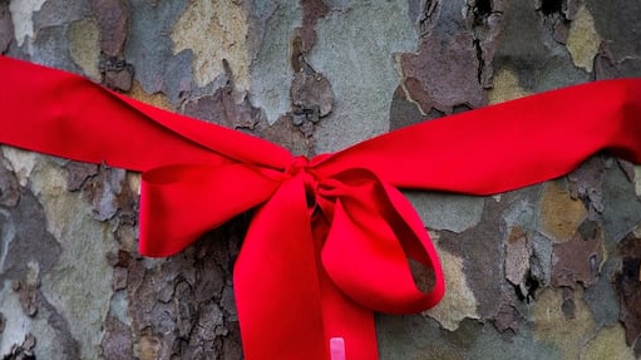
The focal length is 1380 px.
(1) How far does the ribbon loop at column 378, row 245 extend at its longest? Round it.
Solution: Approximately 3 inches.
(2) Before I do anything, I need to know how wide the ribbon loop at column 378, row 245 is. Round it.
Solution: Approximately 2 inches.
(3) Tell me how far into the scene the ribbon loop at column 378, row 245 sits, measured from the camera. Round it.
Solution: Approximately 24 inches.
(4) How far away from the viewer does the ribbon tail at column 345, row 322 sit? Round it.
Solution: Approximately 25 inches.
